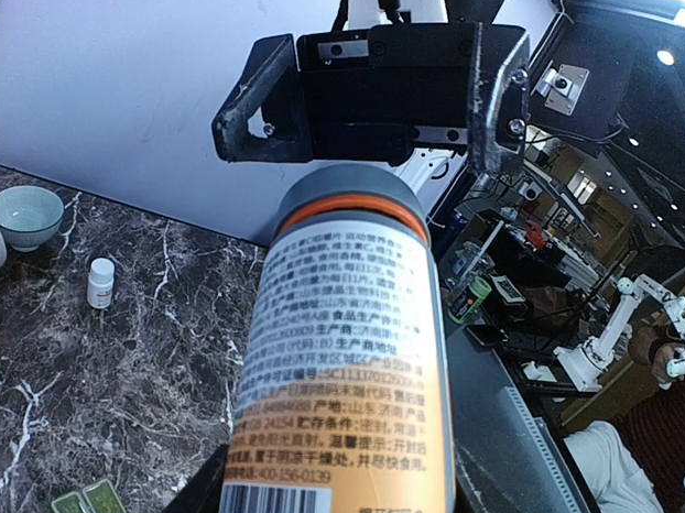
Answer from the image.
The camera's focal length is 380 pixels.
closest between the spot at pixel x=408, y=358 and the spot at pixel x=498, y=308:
the spot at pixel x=408, y=358
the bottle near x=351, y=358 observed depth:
7.0 cm
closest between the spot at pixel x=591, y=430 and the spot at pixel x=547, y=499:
the spot at pixel x=547, y=499
